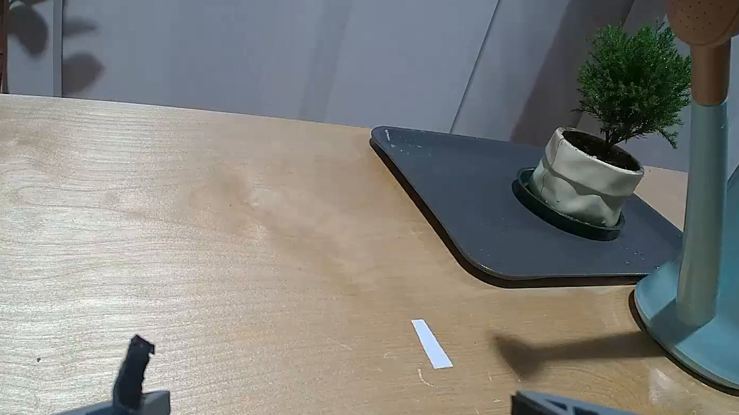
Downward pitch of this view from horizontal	28°
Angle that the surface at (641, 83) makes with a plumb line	17°
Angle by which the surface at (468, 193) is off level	2°
